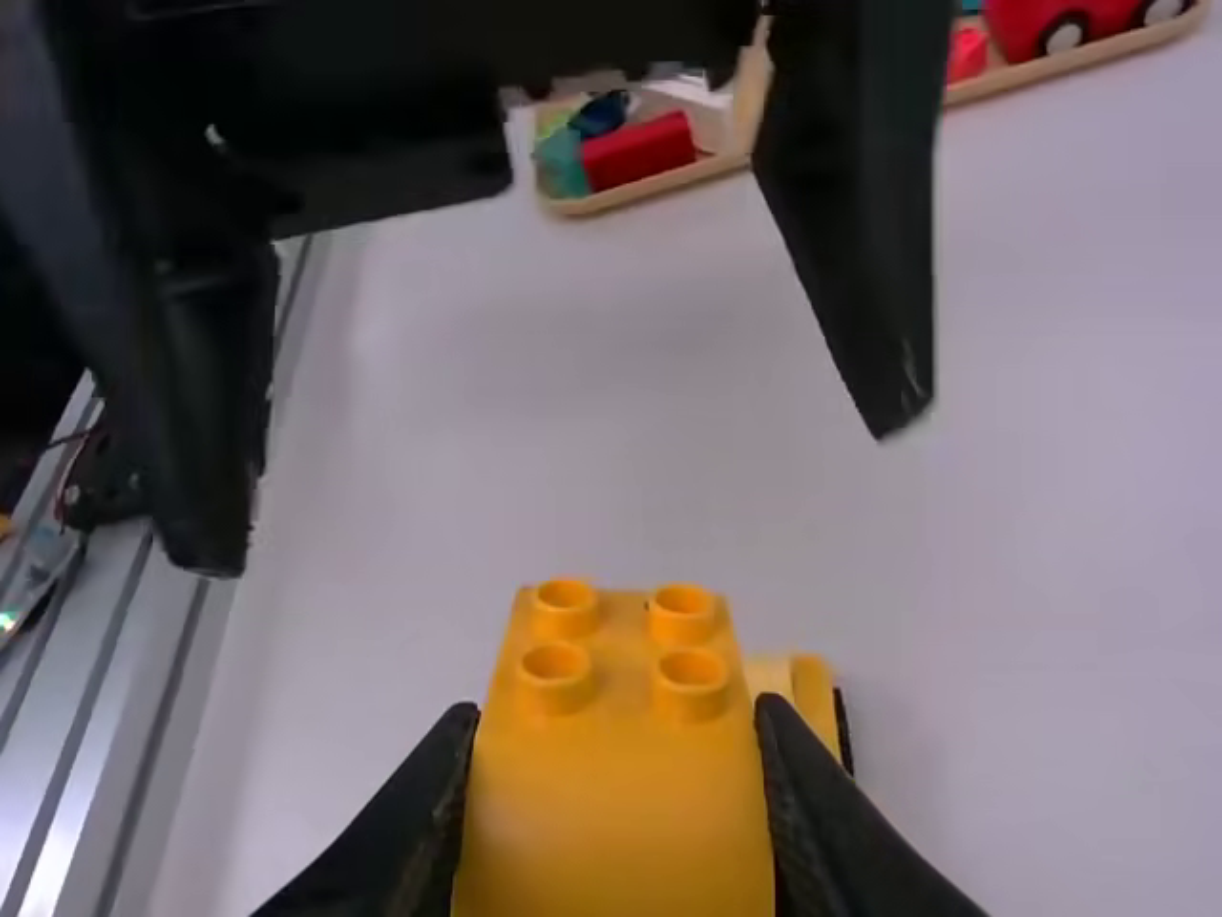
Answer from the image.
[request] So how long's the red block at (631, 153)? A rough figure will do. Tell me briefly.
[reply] close to 62 millimetres
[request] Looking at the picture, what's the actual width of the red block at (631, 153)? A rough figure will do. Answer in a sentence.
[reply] I'd estimate 30 millimetres.
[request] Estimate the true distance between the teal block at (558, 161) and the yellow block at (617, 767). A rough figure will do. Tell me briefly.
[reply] Roughly 413 millimetres in a straight line.
